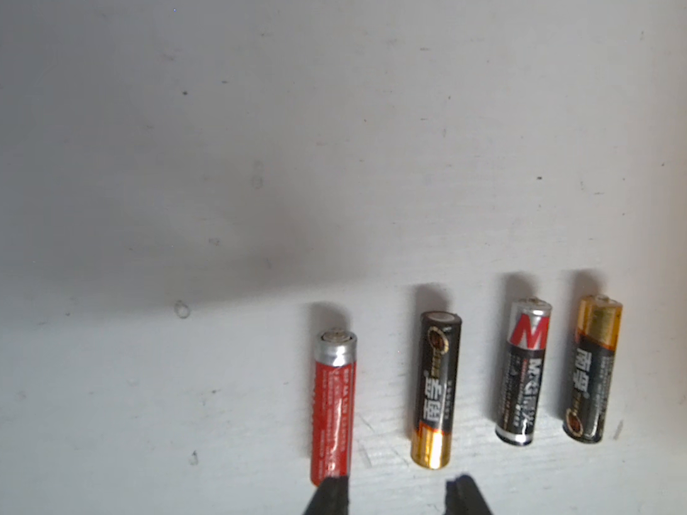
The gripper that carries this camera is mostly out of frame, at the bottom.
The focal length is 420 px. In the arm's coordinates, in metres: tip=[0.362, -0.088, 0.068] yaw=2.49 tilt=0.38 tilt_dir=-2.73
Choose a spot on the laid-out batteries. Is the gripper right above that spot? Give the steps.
Laid-out batteries: pixel (519, 371)
Spot straight below the gripper: (370, 385)
Gap right in the image ~ 0.049 m
Gap up in the image ~ 0.006 m
Image right, in the arm's axes = (cos(yaw), sin(yaw)) = (cos(2.49), sin(2.49)) = (-0.795, 0.606)
Image up, in the arm's axes = (-sin(yaw), cos(yaw)) = (-0.606, -0.795)
Move = gap right * image right + gap up * image up = 0.049 * (-0.795, 0.606) + 0.006 * (-0.606, -0.795) = (-0.043, 0.025) m
New position = tip + move = (0.362, -0.088) + (-0.043, 0.025) = (0.319, -0.063) m
Length of the move = sqrt((-0.043)**2 + 0.025**2) = 0.050 m
Lined up (within 0.02 m)? 0.050 >= 0.02, so no
